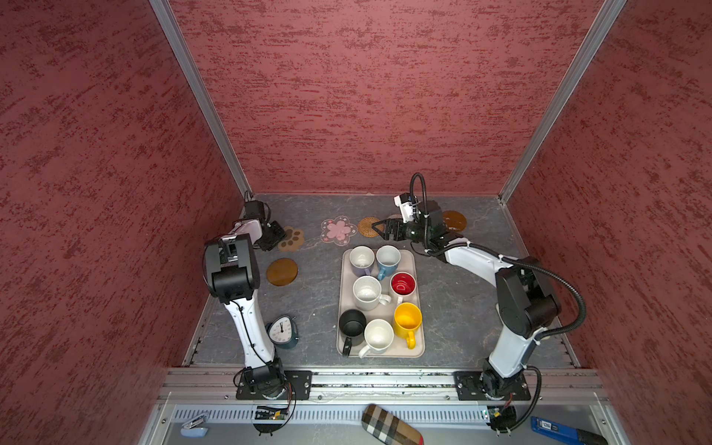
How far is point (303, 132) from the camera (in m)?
1.019
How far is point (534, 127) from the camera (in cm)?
100.9
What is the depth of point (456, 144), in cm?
105.3
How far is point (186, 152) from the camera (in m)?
0.852
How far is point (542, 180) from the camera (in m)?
1.013
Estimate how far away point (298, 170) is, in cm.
117.1
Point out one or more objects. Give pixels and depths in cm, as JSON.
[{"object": "brown glossy round coaster", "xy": [454, 220], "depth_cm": 113.6}, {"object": "blue mug", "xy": [388, 257], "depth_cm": 95.7}, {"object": "white mug purple outside", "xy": [362, 258], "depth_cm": 98.9}, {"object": "pink flower coaster", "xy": [338, 230], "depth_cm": 111.3}, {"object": "brown wicker round coaster", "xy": [365, 227], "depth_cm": 111.4}, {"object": "teal alarm clock", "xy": [282, 330], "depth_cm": 81.8}]
